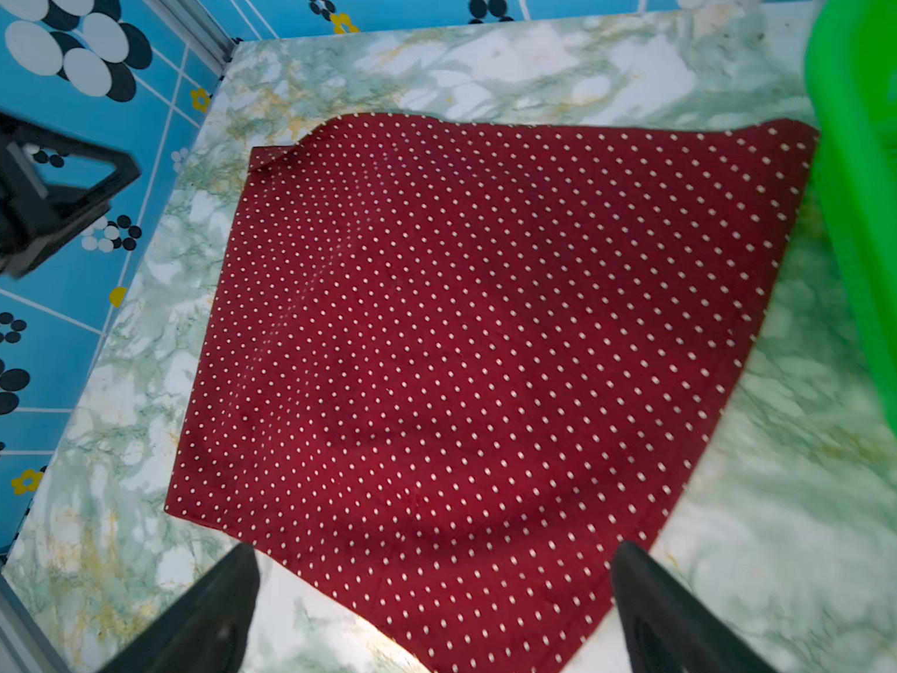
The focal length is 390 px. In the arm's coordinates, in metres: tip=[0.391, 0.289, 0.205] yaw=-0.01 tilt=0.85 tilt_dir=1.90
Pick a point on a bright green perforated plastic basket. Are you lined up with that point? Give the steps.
Bright green perforated plastic basket: pixel (873, 241)
Where the gripper would land, going straight down: (520, 514)
Error right in the picture ~ 0.163 m
Error up in the picture ~ 0.110 m
Picture right, in the arm's axes = (cos(yaw), sin(yaw)) = (cos(-0.01), sin(-0.01)) = (1.000, -0.010)
Picture up, in the arm's axes = (-sin(yaw), cos(yaw)) = (0.010, 1.000)
Move = error right * picture right + error up * picture up = 0.163 * (1.000, -0.010) + 0.110 * (0.010, 1.000) = (0.164, 0.108) m
Target = tip + move = (0.391, 0.289) + (0.164, 0.108) = (0.555, 0.397) m
Length of the move = sqrt(0.164**2 + 0.108**2) = 0.196 m
Lined up (within 0.02 m)? 0.196 >= 0.02, so no
